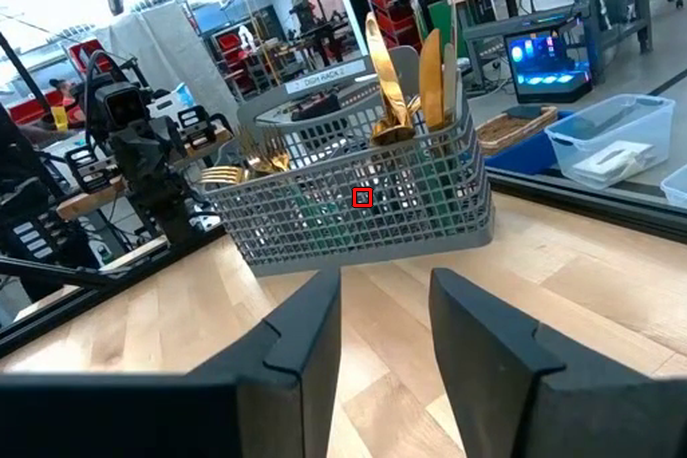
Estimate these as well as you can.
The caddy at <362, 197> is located 0.34 m from the end effector's fingertips.
